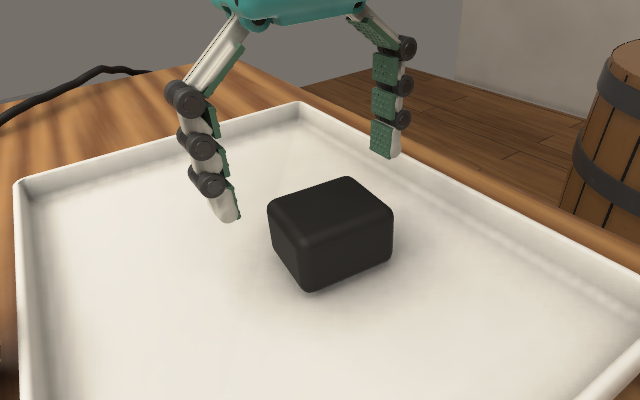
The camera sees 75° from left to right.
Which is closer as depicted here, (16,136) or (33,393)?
(33,393)

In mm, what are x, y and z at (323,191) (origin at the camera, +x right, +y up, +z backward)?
(2, 6, -287)

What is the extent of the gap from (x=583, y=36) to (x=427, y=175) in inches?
87.77

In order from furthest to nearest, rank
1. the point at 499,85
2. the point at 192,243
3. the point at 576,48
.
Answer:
the point at 499,85, the point at 576,48, the point at 192,243

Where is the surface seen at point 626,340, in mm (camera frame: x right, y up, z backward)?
(164, -75, -226)

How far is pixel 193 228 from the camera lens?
0.337m

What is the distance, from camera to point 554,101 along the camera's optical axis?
229.2 centimetres

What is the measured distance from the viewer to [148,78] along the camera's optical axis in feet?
2.380

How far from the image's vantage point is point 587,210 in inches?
24.70

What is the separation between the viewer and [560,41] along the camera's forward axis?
215.6 cm

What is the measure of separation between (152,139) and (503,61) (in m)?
2.451

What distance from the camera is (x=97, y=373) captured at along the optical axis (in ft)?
0.754

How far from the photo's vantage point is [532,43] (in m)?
2.282

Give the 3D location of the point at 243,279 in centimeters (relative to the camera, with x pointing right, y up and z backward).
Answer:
(-5.2, -5.4, -28.4)

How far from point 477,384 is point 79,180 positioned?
379 mm

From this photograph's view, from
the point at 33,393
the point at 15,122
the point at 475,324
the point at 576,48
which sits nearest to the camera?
the point at 33,393

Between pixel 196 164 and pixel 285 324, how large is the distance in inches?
4.19

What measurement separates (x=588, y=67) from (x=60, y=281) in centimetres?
245.2

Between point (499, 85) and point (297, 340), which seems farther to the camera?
point (499, 85)

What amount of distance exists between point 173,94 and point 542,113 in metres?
2.441

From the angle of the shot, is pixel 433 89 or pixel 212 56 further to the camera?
pixel 433 89

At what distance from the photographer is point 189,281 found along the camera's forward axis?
286mm

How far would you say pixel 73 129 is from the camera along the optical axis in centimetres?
54.9
